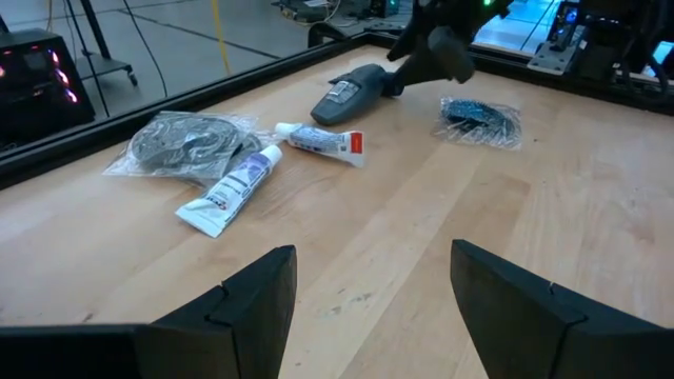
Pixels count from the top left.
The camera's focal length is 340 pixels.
**What's the camera depth reading for pixel [395, 363] in meters? Roughly is fine.**
0.18

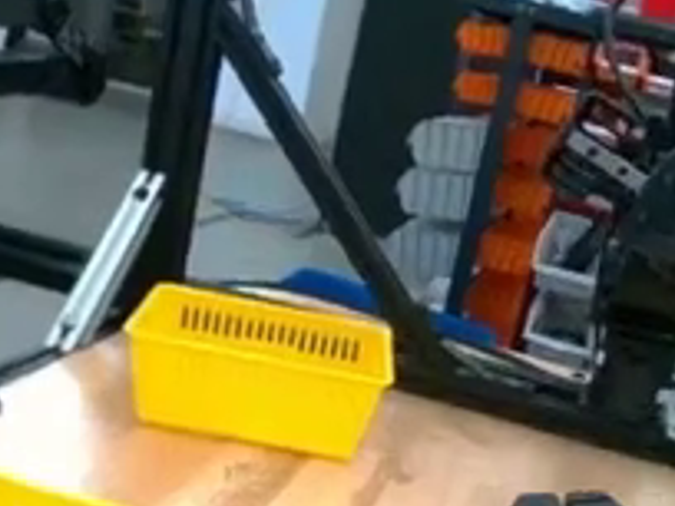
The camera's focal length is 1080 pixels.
**What's the camera depth reading for pixel [153, 497] in meters? Roughly is fine.**
0.53

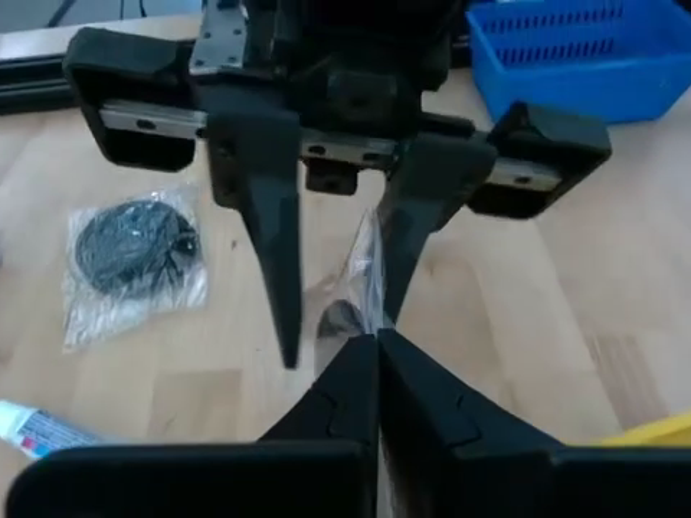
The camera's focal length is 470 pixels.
**What's the camera depth reading for pixel [275, 291] in meters? Roughly is fine.**
0.14

